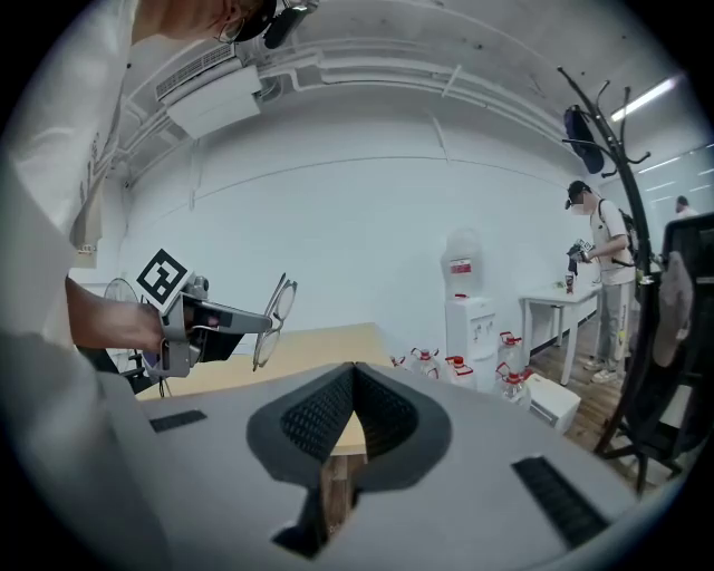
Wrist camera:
farther from viewpoint point column 407, row 284 vs point column 461, row 253:
Point column 407, row 284.
est. distance point column 359, row 126 to point column 407, row 284:
1.61 m.
point column 405, row 243 depth value:
1.31 m.
point column 270, row 175 camera distance:
1.29 m.
point column 359, row 126 camera range:
1.33 m.
viewer distance to point column 366, row 221:
1.31 m.
point column 449, row 296 distance from viewpoint:
1.27 m.
